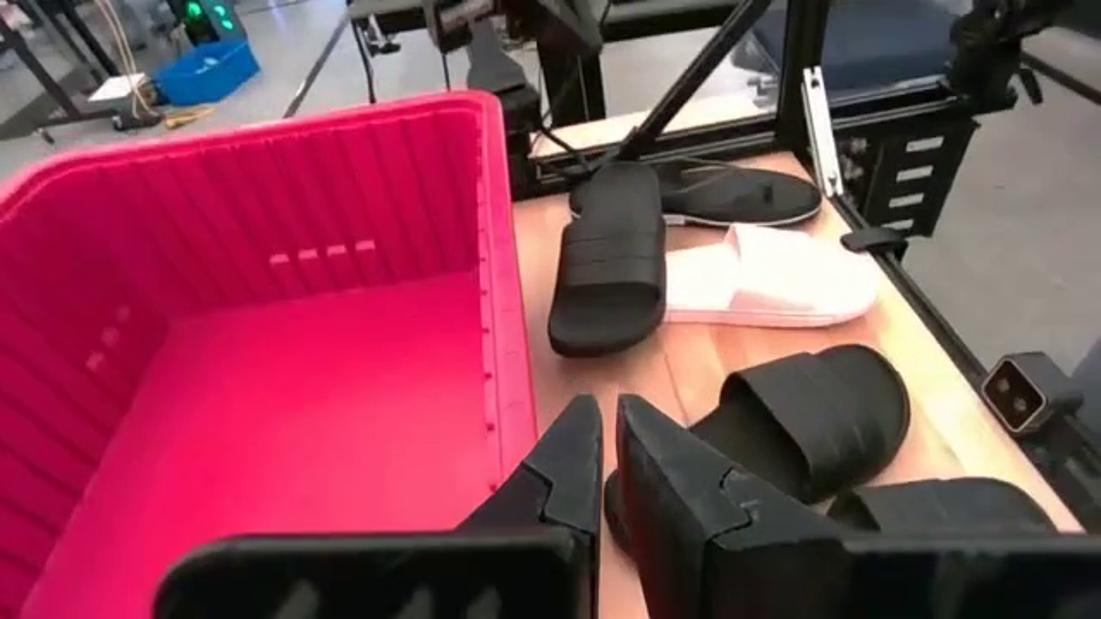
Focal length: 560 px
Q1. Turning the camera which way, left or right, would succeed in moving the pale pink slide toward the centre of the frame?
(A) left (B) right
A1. B

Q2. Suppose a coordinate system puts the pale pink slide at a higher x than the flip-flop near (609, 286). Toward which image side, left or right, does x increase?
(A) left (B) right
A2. B

